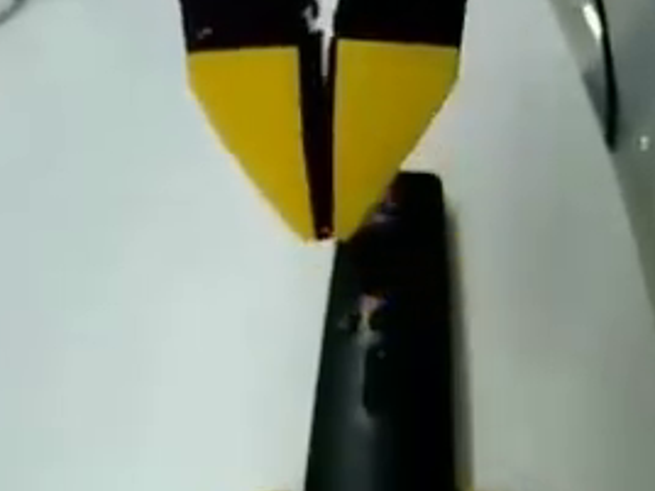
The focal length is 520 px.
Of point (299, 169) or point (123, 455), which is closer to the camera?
point (299, 169)

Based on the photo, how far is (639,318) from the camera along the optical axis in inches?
5.93

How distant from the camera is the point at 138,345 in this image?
0.555 feet

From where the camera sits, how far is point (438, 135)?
22.8 cm

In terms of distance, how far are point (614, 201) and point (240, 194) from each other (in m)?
0.155

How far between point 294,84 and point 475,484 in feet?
0.361

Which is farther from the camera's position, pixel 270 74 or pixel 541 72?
pixel 541 72

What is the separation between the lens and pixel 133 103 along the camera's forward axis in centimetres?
28.0

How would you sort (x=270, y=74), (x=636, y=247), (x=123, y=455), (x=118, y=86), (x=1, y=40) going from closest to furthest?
(x=270, y=74) < (x=123, y=455) < (x=636, y=247) < (x=118, y=86) < (x=1, y=40)

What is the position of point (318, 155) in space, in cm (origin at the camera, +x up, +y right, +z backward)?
(1.8, -0.2, -10.1)

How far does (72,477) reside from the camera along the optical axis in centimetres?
13.7

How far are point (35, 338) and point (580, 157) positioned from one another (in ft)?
0.784

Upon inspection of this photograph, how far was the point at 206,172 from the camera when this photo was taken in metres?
0.228

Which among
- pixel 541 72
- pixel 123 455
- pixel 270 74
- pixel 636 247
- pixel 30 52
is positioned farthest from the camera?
pixel 30 52

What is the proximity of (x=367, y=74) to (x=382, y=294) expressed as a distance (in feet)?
0.278

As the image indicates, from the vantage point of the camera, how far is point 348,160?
0.096m

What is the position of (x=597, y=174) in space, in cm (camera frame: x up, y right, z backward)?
(3.0, 11.5, -19.9)

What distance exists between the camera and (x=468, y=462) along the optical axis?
13.0 centimetres

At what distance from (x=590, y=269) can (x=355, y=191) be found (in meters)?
0.110

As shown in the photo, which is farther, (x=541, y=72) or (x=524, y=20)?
(x=524, y=20)

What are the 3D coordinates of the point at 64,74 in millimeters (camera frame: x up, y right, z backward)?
(122, -194, -329)

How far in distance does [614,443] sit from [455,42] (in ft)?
0.390

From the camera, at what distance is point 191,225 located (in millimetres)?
205
